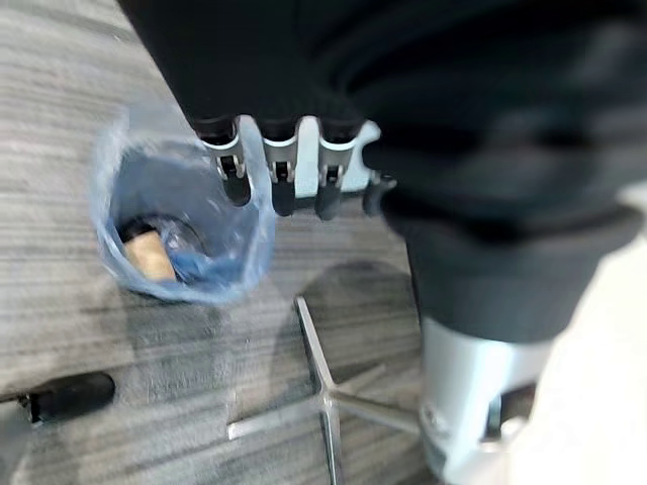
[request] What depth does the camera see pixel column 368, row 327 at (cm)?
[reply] 82.5
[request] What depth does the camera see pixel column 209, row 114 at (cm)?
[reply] 8.8
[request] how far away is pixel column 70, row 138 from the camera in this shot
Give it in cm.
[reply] 53.9
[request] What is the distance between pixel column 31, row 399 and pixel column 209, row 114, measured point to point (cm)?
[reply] 60.2
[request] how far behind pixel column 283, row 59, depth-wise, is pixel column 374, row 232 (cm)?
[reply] 82.1
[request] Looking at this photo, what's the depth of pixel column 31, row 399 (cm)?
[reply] 46.0
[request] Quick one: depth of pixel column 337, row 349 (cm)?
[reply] 76.2
